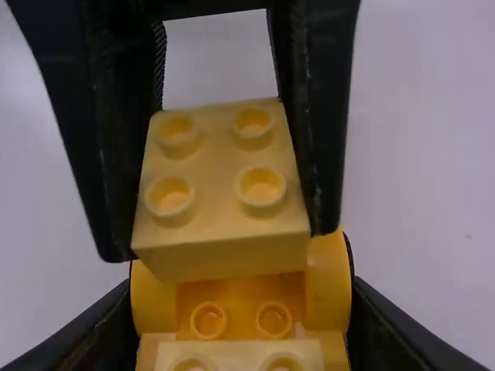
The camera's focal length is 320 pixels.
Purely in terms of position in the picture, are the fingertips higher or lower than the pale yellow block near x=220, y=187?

Lower.

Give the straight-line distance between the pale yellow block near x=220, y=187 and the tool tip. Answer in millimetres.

45 millimetres.

